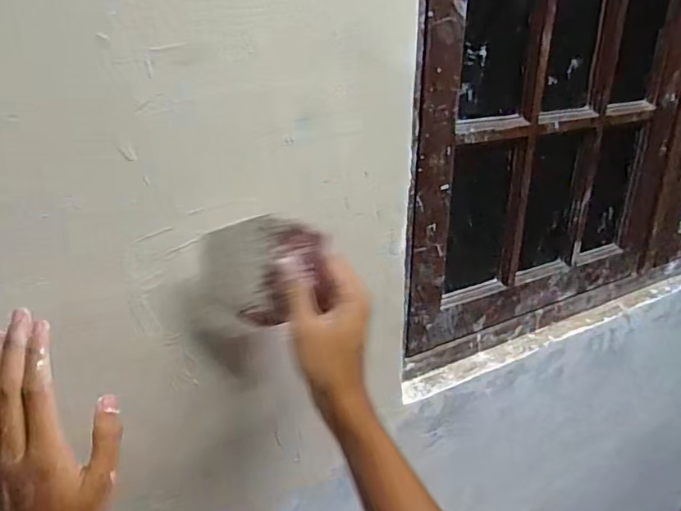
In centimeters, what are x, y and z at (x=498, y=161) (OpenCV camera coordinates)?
(20.4, -12.1, 67.0)

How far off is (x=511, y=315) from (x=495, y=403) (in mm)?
128

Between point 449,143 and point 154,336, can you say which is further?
point 449,143

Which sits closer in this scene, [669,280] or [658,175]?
[658,175]

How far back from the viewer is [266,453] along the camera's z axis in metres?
0.552

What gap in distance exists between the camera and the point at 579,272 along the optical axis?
800 mm

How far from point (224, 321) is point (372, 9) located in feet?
0.990

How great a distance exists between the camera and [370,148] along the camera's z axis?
0.487 meters

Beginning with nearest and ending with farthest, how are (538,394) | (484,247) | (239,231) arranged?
(239,231)
(484,247)
(538,394)

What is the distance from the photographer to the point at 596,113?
70.4 cm

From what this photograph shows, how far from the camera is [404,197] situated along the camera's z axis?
532mm

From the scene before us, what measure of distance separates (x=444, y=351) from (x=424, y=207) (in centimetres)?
21.0

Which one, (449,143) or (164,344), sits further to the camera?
(449,143)

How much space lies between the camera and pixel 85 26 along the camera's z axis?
0.340 m

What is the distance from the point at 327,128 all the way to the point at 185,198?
0.139 m

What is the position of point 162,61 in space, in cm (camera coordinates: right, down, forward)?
(-12.7, -13.8, 36.8)

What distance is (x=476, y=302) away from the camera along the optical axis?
69.6cm

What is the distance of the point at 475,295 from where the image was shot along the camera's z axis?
2.276 feet

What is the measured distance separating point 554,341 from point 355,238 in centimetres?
42.4

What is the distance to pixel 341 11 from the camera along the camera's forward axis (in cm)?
42.8

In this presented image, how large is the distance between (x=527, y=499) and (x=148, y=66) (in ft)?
3.045

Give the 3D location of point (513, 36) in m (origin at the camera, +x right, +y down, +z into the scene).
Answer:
(0.199, -0.253, 0.598)

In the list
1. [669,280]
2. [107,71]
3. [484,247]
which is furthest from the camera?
[669,280]
